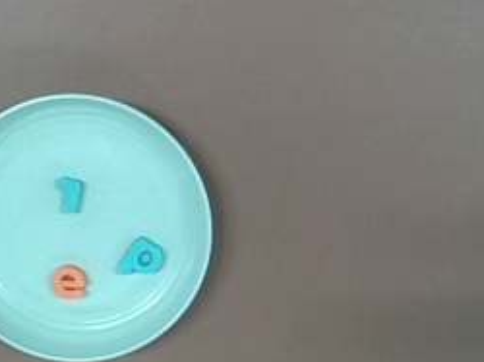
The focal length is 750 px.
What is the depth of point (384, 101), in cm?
55.2
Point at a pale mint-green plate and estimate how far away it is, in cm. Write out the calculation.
Pixel: (74, 179)
Edges: (75, 95), (75, 361)
Apparent size = 361 - 95 = 266 px
True size ≈ 19.8 cm
Distance = focal length · true size / apparent size = 750 · 19.8 / 266 = 55.8 cm
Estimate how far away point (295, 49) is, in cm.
54.8
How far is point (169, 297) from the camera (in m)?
0.558
